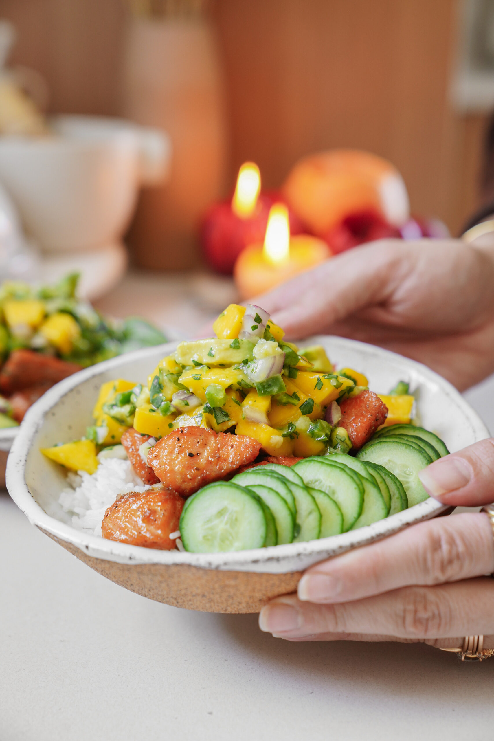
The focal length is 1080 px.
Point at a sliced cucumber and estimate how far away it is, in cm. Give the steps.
Position in the image: (222, 520)
Endpoints: (180, 523), (265, 517)
Span in pixels = sqrt((265 - 180)**2 + (523 - 517)**2) = 85 px
Physical span ~ 3.2 cm
Distance from the camera = focal length * physical span / span in pixels = 1080 * 3.2 / 85 = 40.7 cm
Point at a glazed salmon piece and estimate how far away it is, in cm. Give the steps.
Position in the image: (199, 456)
Endpoints: (150, 465), (260, 446)
Span in pixels = sqrt((260 - 150)**2 + (465 - 446)**2) = 112 px
Physical span ~ 4.5 cm
Distance from the camera = focal length * physical span / span in pixels = 1080 * 4.5 / 112 = 43.4 cm
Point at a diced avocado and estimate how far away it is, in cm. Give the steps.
Position in the image: (213, 352)
Endpoints: (175, 354), (252, 350)
Span in pixels = sqrt((252 - 175)**2 + (354 - 350)**2) = 77 px
Physical span ~ 3.3 cm
Distance from the camera = focal length * physical span / span in pixels = 1080 * 3.3 / 77 = 46.3 cm
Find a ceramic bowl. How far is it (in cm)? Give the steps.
Position in the image: (214, 570)
Endpoints: (25, 511), (484, 436)
Span in pixels = sqrt((484 - 25)**2 + (511 - 436)**2) = 465 px
Physical span ~ 18.1 cm
Distance from the camera = focal length * physical span / span in pixels = 1080 * 18.1 / 465 = 42.0 cm
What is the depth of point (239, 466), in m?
0.439
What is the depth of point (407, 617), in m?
0.416
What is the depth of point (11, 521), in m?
0.537
